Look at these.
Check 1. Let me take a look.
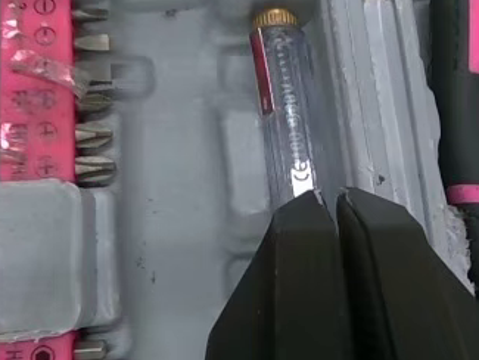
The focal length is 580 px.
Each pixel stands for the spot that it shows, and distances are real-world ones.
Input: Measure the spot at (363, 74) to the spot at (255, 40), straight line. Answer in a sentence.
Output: The spot at (363, 74) and the spot at (255, 40) are 2.8cm apart.
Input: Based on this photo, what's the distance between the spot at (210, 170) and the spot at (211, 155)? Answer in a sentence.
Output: The actual distance between the spot at (210, 170) and the spot at (211, 155) is close to 0.4cm.
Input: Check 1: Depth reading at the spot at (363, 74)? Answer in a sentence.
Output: The camera's distance to the spot at (363, 74) comes out to 12.8cm.
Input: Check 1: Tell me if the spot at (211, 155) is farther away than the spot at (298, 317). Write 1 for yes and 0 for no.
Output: 1
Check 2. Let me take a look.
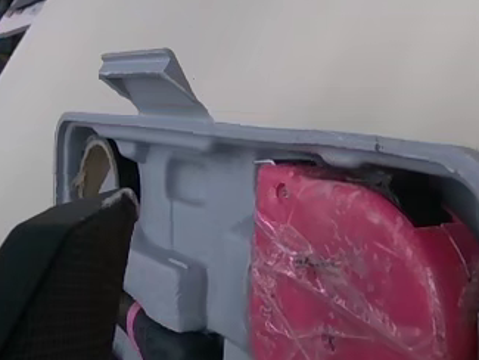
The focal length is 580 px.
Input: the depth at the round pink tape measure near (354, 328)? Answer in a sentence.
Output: The round pink tape measure near (354, 328) sits 9.1cm from the camera.
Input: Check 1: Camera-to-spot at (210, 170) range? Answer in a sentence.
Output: Along the camera's viewing axis, the spot at (210, 170) is 13.8cm out.
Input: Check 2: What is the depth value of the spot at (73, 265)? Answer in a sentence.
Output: The camera sees the spot at (73, 265) at a depth of 7.7cm.
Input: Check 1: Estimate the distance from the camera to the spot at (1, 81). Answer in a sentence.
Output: The camera depth at the spot at (1, 81) is 13.0cm.
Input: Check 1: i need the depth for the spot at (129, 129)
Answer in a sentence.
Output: Along the camera's viewing axis, the spot at (129, 129) is 14.1cm out.
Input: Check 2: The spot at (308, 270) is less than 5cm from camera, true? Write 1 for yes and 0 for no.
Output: 0
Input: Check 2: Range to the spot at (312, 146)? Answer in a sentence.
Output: Seen from the camera, the spot at (312, 146) lies at a depth of 10.3cm.
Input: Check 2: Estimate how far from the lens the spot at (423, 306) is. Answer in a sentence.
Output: In camera coordinates, the spot at (423, 306) has a depth of 8.3cm.
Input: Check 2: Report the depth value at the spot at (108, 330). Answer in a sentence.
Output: The estimated depth of the spot at (108, 330) from the camera is 9.1cm.
